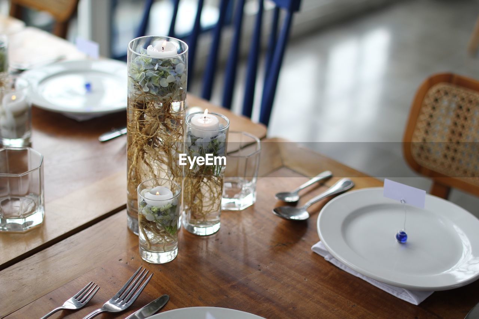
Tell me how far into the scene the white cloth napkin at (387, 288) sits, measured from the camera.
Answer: Around 116 cm
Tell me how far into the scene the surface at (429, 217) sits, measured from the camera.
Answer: Around 130 cm
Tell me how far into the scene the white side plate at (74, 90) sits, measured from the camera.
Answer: Around 161 cm
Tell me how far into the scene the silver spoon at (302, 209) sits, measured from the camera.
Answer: Around 131 cm
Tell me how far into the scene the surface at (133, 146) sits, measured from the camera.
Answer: Around 116 cm
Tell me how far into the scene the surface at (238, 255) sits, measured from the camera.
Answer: Around 121 cm
